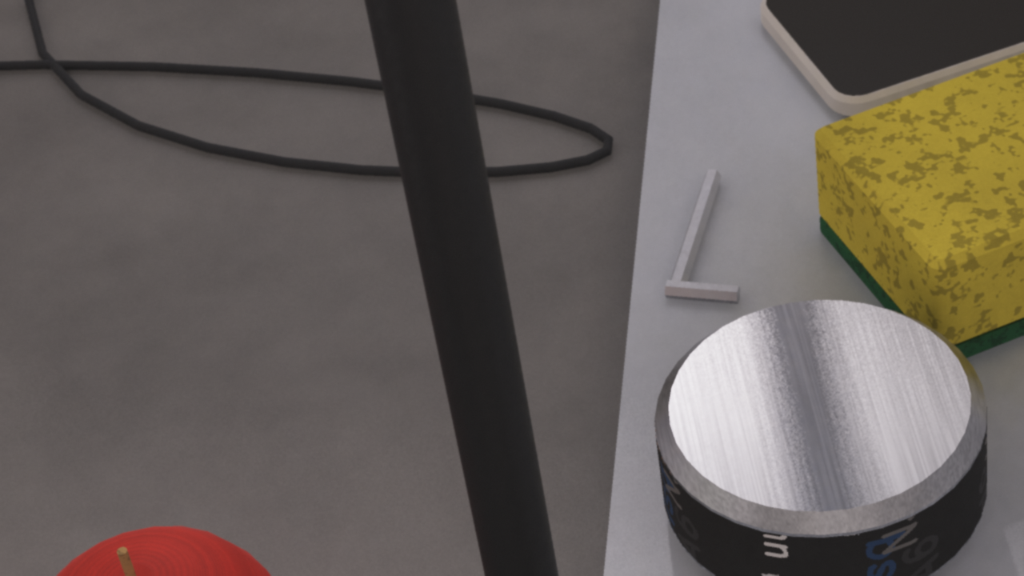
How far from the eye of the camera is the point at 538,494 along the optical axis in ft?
1.516

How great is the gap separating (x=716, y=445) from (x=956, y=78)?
0.158 metres

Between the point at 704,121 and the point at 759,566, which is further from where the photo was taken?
the point at 704,121

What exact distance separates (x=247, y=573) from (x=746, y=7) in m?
0.311

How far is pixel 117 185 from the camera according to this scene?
2.575 feet

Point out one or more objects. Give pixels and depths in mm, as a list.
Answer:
- can [823, 445]: 588 mm

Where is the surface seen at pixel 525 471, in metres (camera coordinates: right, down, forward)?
(0.003, 0.036, 0.455)

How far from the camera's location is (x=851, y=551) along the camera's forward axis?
0.575m

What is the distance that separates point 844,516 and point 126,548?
17.4 cm

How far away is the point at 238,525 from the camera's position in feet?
2.162

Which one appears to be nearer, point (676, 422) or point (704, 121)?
point (676, 422)

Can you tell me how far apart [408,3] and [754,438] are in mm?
242

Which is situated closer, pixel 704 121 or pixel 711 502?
pixel 711 502

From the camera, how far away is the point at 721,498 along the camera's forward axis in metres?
0.581

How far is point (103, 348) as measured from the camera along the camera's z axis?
0.723m

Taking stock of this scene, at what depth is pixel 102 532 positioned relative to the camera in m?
0.664

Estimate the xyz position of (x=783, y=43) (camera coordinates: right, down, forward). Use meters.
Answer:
(0.089, -0.080, 0.767)

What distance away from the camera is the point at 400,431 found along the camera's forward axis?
679mm
